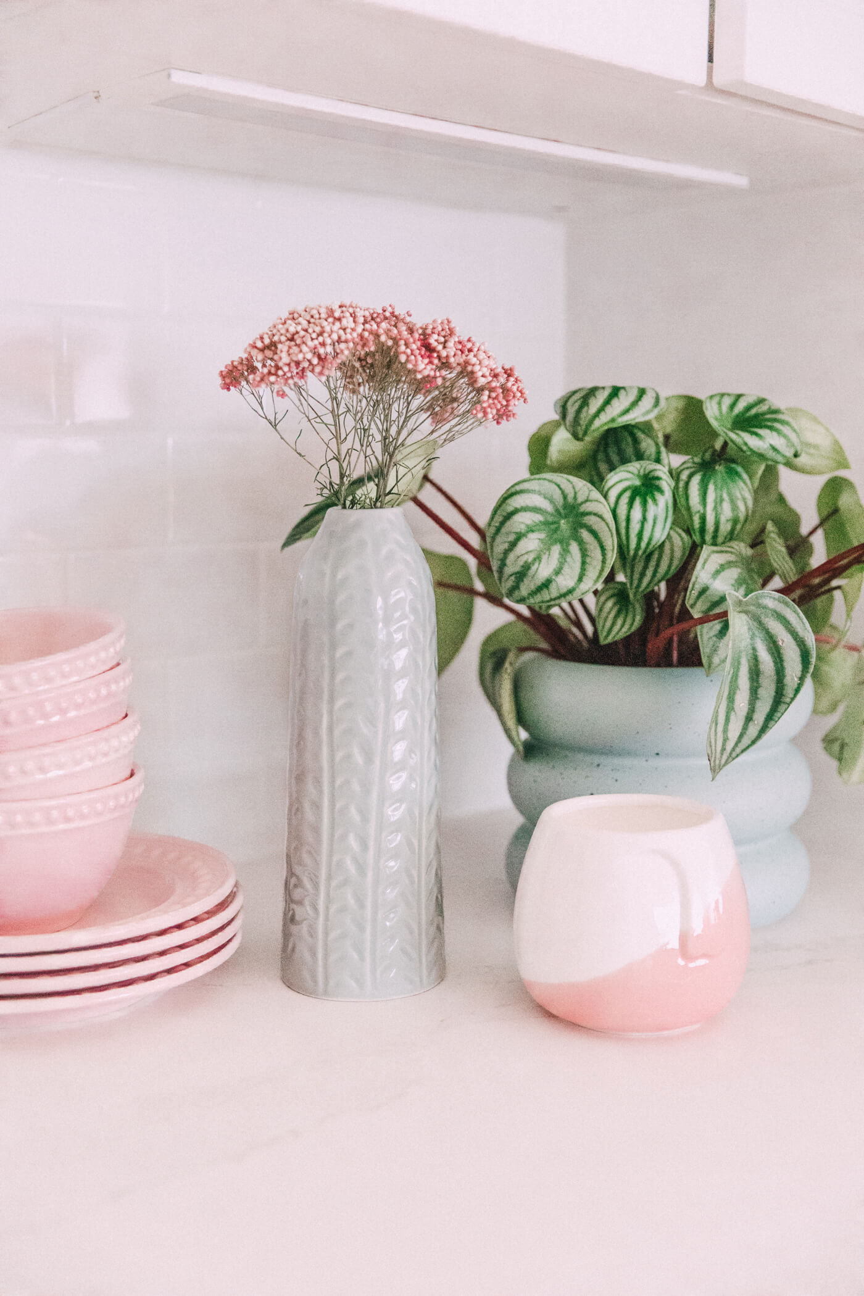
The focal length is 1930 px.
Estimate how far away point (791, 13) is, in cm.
93.2
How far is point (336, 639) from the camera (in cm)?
93.0
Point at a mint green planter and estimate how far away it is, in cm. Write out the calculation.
Location: (662, 761)
Endpoints: (517, 698), (794, 821)
Size in the image = sqrt((794 - 517)^2 + (821 - 698)^2) = 303 px
Actual size: about 16.1 cm
Depth = focal length * actual size / size in the image = 1930 * 16.1 / 303 = 102.6 cm
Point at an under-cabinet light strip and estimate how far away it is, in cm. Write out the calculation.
Location: (450, 127)
Endpoints: (170, 76), (749, 186)
Size in the image = sqrt((749 - 170)^2 + (186 - 76)^2) = 589 px
Actual size: about 29.8 cm
Depth = focal length * actual size / size in the image = 1930 * 29.8 / 589 = 97.6 cm
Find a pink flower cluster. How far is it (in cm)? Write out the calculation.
Location: (367, 336)
Endpoints: (250, 344), (515, 372)
Size in the image = sqrt((515 - 250)^2 + (372 - 344)^2) = 266 px
Actual size: about 12.6 cm
Depth = focal length * actual size / size in the image = 1930 * 12.6 / 266 = 91.4 cm
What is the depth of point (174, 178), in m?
1.087
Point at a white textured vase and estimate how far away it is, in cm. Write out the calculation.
Location: (364, 765)
Endpoints: (360, 998), (364, 512)
Size in the image = sqrt((364 - 360)^2 + (998 - 512)^2) = 486 px
Actual size: about 23.7 cm
Depth = focal length * actual size / size in the image = 1930 * 23.7 / 486 = 94.1 cm
